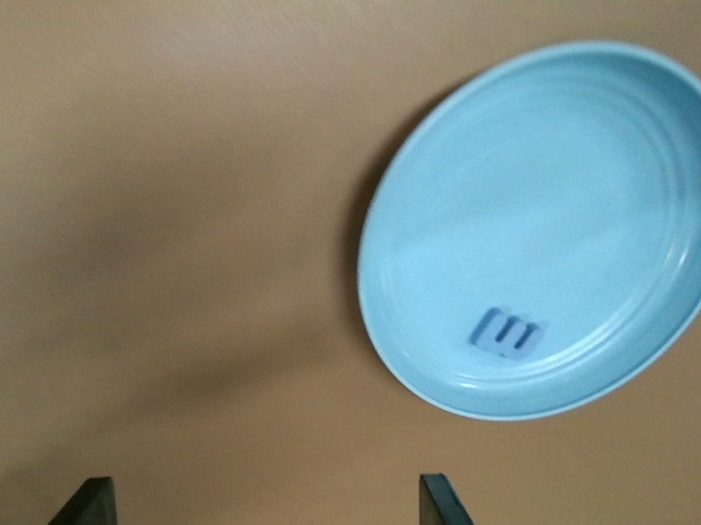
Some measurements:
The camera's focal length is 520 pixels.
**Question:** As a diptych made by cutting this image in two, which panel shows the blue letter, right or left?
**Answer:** right

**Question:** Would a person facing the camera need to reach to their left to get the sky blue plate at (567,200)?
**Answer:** yes

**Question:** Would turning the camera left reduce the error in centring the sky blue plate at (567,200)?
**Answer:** no

